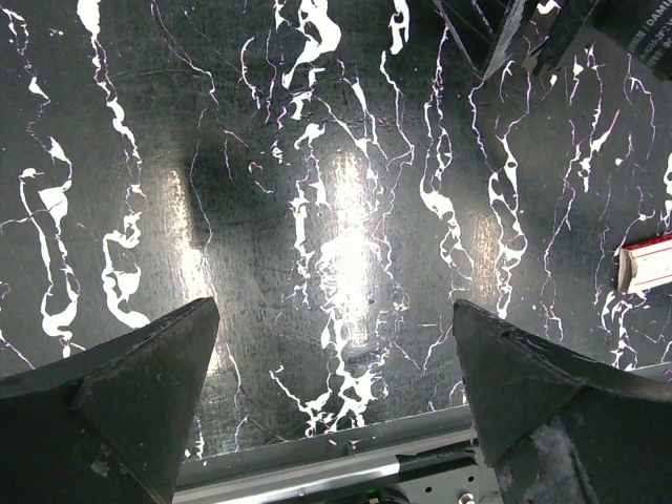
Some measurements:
Where along the depth axis is the point at (532,99), counting from the camera? Answer in a sentence.
Answer:
Looking through the camera, the point at (532,99) is about 294mm away.
Which of these two is further from the camera: the point at (463,338), the point at (394,290)? Answer in a sentence.
Answer:
In this photo, of the point at (463,338) and the point at (394,290), the more distant one is the point at (394,290).
If you measured from the camera, how much farther would the point at (185,465) be than the point at (50,428)? Answer in a sentence.
Answer:
The difference in camera distance, the point at (185,465) minus the point at (50,428), is 239mm.
Is the camera more than 200mm away from the point at (242,479)?
Answer:
yep
